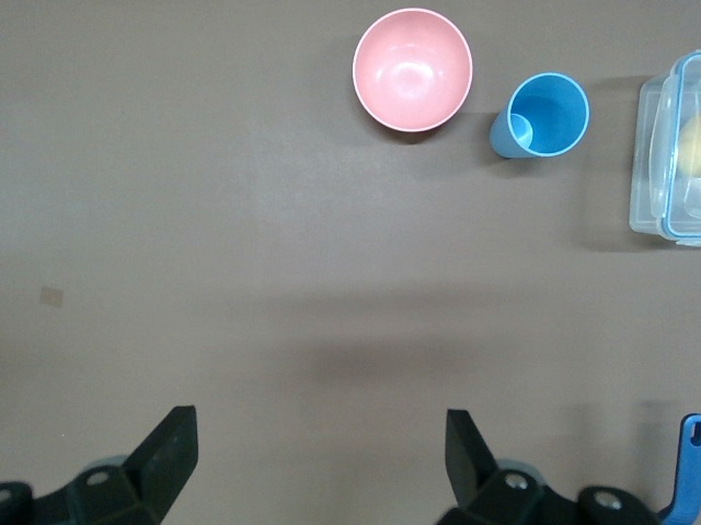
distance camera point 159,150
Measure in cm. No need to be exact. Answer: 54 cm.
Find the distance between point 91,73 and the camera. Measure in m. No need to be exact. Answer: 0.53 m.
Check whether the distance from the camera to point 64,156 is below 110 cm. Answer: Yes.
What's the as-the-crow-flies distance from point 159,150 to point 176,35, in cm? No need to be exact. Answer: 14 cm.
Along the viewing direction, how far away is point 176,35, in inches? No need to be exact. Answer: 21 in.
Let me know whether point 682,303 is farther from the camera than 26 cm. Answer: Yes.
